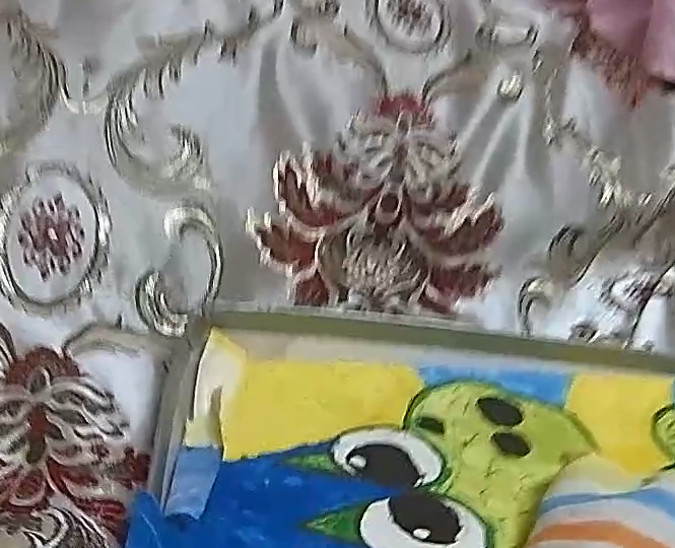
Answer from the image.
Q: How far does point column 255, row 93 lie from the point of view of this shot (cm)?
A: Point column 255, row 93 has a depth from the camera of 45.6 cm.
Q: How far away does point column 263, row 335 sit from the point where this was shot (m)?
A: Point column 263, row 335 sits 0.388 m from the camera.
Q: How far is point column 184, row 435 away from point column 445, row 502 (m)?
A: Point column 445, row 502 lies at a distance from point column 184, row 435 of about 0.120 m.
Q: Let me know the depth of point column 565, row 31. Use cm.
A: In camera coordinates, point column 565, row 31 has a depth of 55.0 cm.
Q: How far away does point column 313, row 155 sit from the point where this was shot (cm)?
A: Point column 313, row 155 has a depth from the camera of 46.6 cm.
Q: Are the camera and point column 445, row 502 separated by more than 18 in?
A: no
